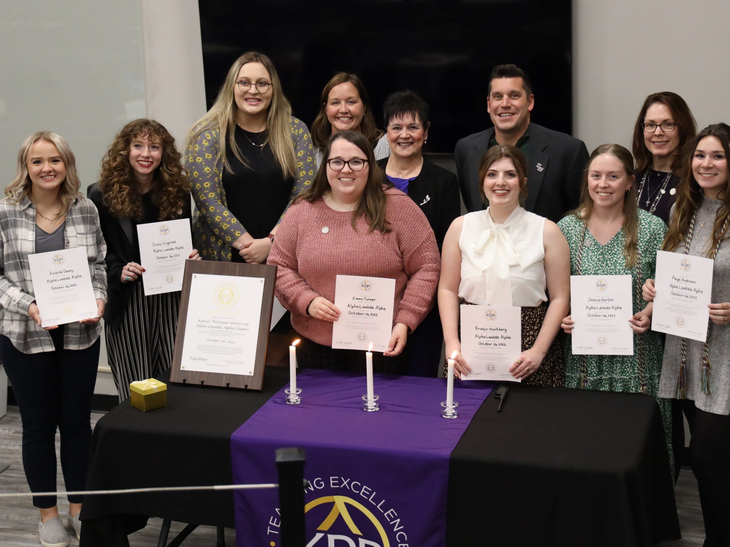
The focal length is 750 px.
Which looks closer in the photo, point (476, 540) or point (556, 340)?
point (476, 540)

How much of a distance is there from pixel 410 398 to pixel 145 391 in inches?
32.0

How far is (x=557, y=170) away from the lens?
3.14m

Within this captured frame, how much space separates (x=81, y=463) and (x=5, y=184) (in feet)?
7.11

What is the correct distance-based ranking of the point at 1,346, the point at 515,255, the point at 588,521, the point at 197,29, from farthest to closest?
the point at 197,29, the point at 1,346, the point at 515,255, the point at 588,521

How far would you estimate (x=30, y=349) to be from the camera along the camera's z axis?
2.87 m

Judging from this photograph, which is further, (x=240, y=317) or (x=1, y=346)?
(x=1, y=346)

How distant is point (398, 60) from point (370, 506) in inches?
95.1

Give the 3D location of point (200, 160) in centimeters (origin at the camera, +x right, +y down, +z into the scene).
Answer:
(-69, -48, 318)

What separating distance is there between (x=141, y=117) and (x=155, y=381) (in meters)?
2.31

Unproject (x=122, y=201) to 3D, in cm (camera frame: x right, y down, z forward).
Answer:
(-95, -28, 297)

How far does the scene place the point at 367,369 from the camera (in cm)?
227

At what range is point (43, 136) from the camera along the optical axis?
9.20ft

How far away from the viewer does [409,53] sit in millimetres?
3721

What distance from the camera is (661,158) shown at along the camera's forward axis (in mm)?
2938

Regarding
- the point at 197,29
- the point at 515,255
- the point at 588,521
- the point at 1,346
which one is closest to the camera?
the point at 588,521

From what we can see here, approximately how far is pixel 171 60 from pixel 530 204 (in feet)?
7.21

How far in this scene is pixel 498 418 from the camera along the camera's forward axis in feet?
7.11

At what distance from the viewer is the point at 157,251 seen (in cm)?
299

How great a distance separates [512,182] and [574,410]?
2.54ft

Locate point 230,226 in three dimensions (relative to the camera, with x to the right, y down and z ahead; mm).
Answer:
(-566, -200, 3174)

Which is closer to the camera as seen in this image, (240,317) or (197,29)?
(240,317)

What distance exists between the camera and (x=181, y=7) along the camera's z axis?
4065 millimetres
